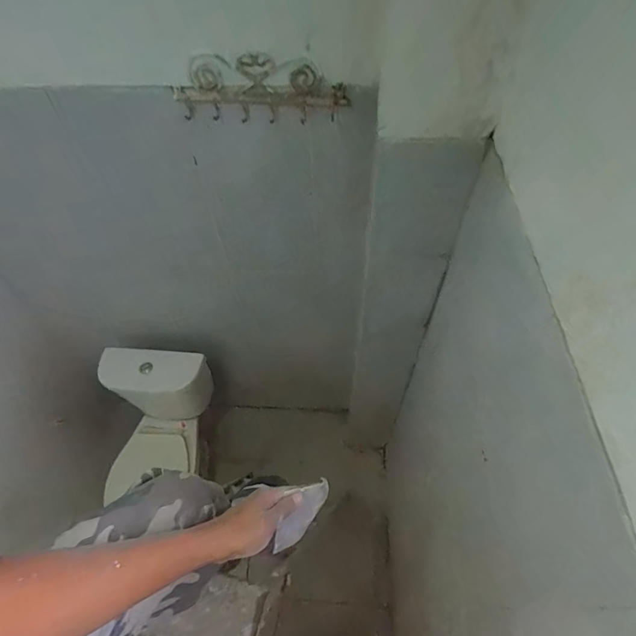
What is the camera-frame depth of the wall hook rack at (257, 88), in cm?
85.1
